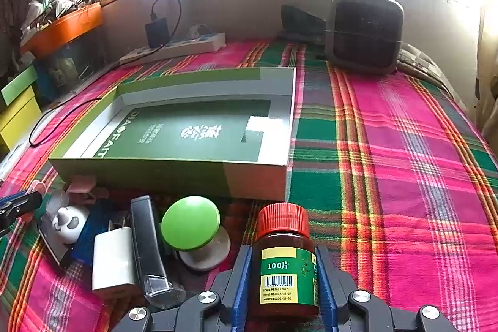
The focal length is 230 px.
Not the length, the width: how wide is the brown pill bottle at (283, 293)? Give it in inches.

1.1 inches.

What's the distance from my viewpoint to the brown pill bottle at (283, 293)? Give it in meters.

0.088 meters.

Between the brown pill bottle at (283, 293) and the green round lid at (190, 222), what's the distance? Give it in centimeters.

6.0 centimeters.

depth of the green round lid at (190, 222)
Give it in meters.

0.114 meters.

